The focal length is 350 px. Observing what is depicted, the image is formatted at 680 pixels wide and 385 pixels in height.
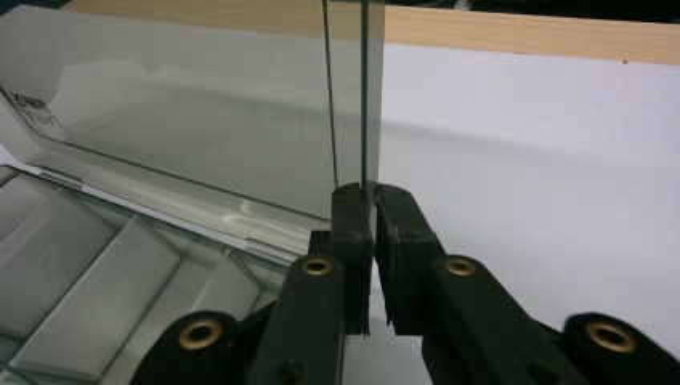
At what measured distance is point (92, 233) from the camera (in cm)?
18.0

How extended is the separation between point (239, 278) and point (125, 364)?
67mm

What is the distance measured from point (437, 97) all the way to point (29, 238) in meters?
0.23

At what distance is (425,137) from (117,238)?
0.17m

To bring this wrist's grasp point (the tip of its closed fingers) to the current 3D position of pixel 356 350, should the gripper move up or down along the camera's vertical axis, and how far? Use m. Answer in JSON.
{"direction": "down", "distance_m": 0.057}

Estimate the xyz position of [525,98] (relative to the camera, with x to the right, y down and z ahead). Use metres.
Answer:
(0.116, -0.059, 0.215)

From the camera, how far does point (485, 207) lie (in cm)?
17.5

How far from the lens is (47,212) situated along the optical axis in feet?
0.52

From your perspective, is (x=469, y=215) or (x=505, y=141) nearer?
(x=469, y=215)

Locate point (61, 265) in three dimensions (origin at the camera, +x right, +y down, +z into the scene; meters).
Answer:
(-0.136, 0.036, 0.170)

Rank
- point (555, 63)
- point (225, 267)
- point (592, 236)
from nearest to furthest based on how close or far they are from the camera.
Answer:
point (225, 267)
point (592, 236)
point (555, 63)

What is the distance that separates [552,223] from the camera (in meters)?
0.17

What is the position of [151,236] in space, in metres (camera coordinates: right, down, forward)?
(-0.084, 0.020, 0.155)

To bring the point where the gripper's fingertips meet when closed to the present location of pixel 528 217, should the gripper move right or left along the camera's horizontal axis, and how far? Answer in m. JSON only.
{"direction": "right", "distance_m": 0.083}

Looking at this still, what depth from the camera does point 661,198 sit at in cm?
16.6

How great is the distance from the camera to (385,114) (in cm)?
22.4

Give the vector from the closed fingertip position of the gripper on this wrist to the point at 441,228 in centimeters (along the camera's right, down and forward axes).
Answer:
(4.2, 0.9, 5.9)

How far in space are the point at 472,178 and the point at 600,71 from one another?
0.12 metres

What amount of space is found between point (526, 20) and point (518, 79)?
0.12m

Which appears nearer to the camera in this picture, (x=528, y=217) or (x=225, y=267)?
(x=225, y=267)

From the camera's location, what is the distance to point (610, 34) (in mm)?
277

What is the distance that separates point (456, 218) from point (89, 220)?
18.6cm

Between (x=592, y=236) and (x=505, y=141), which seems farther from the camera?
(x=505, y=141)

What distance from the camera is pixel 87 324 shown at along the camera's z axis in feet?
0.45

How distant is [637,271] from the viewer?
0.484 ft

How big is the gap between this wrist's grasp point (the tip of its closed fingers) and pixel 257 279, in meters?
0.06

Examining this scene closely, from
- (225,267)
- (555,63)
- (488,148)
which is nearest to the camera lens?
(225,267)
